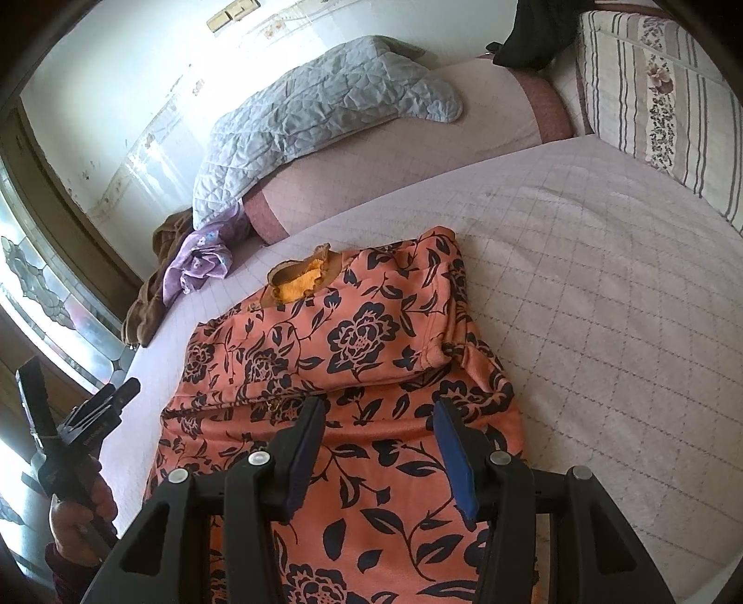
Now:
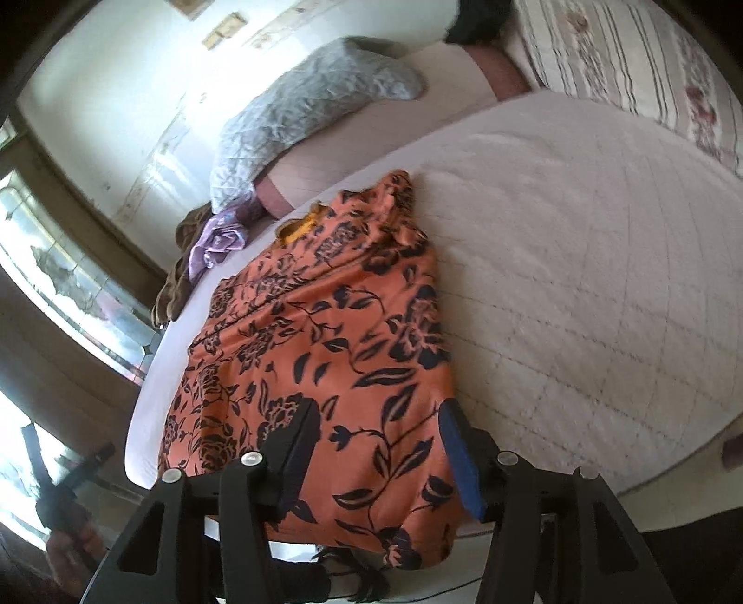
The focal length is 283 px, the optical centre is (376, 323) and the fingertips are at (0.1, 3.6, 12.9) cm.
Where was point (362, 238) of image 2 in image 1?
[404, 342]
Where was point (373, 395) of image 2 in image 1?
out of view
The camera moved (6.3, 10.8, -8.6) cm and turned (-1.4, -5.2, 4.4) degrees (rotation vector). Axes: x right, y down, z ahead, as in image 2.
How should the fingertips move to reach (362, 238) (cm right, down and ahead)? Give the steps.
Match in image 1: (404, 342)
Lens distortion: small
Corrected for the turn = (404, 342) rotated by (1.4, 5.2, -4.4) degrees = (431, 332)
Disparity in y = 332 - 238 = 94 px
Pixels from centre = 332 - 323 = 9 px
Depth = (focal length · move down - pixels from centre · move ahead) / disparity = (283 · 10.8 - 9 · (-8.6)) / 94 = (3056.4 - (-77.4)) / 94 = 3133.8 / 94 = 33.3 cm
Right of the camera ≈ -1.7 cm
Down from the camera ≈ -10.4 cm
From the fingertips = (right, down, depth) - fingertips = (-1.7, -10.4, 33.3) - (0.1, 3.6, 12.9) = (-1.8, -14.0, 20.4) cm
Would the fingertips close on that exact spot? no
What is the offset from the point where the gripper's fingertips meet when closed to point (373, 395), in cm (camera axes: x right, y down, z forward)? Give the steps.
Match in image 1: out of view, so can't triangulate
Depth ≈ 18.5 cm
Right of the camera = (x - centre x) · depth / focal length = (373 - 376) · 18.5 / 283 = -0.2 cm
Down from the camera = (y - centre y) · depth / focal length = (395 - 323) · 18.5 / 283 = 4.7 cm
From the fingertips = (right, down, depth) - fingertips = (-0.2, 4.7, 18.5) - (0.1, 3.6, 12.9) = (-0.3, 1.1, 5.6) cm
Would the fingertips close on that exact spot? no
